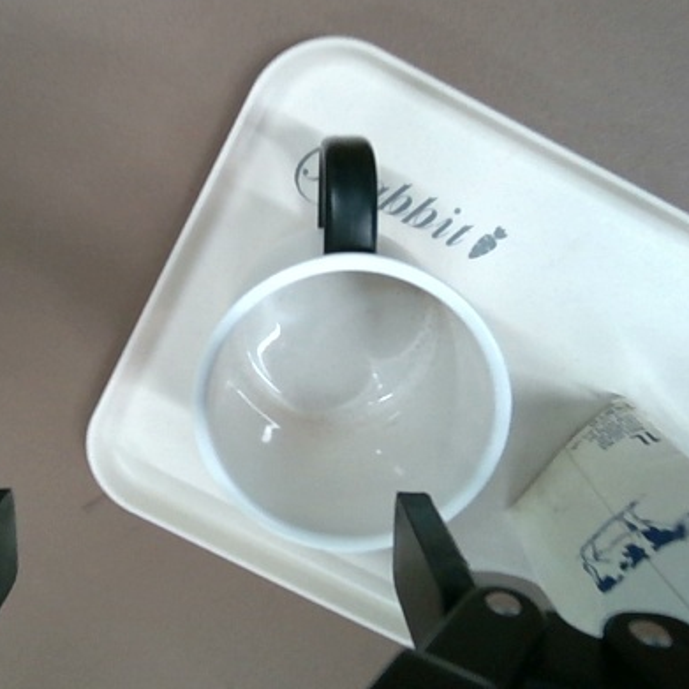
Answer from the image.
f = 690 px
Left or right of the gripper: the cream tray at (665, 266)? right
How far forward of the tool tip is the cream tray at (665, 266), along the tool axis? about 11.1 cm
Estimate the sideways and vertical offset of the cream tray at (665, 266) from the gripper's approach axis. right 17.7 cm, up 5.5 cm
